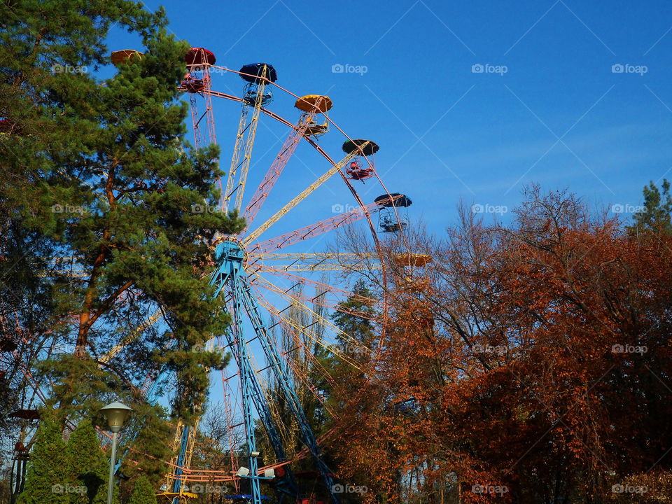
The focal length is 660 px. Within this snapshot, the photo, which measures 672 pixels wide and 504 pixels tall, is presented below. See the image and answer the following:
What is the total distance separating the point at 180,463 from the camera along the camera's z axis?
2161cm

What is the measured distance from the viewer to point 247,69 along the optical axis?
78.8 ft

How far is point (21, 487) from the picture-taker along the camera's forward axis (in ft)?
61.2

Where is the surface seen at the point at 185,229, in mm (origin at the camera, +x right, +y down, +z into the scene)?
(-4039, -612, 17656)

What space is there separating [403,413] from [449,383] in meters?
2.44

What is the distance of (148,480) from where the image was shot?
16328 mm

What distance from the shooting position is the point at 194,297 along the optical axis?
1623 centimetres

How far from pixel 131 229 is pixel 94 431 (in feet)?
15.8

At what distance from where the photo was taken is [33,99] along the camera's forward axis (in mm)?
15672

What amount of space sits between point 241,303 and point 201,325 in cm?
569

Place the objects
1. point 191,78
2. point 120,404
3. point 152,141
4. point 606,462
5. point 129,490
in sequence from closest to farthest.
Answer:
point 120,404 < point 606,462 < point 152,141 < point 191,78 < point 129,490

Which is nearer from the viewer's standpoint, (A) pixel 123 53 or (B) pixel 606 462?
(B) pixel 606 462

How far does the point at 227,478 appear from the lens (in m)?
23.1

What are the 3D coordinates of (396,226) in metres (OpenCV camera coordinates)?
(2.14, -0.90, 23.16)

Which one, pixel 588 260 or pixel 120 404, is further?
pixel 588 260

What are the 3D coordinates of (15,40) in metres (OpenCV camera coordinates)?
(-7.47, -4.92, 15.31)

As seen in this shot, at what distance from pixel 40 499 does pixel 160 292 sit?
517 centimetres

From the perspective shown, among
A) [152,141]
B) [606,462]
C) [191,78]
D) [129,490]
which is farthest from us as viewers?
[129,490]

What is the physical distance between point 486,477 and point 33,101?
14534 mm

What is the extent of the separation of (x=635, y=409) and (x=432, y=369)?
5.39 metres

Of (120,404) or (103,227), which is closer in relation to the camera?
(120,404)

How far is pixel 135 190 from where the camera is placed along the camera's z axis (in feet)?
58.0

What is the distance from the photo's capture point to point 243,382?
2203 centimetres
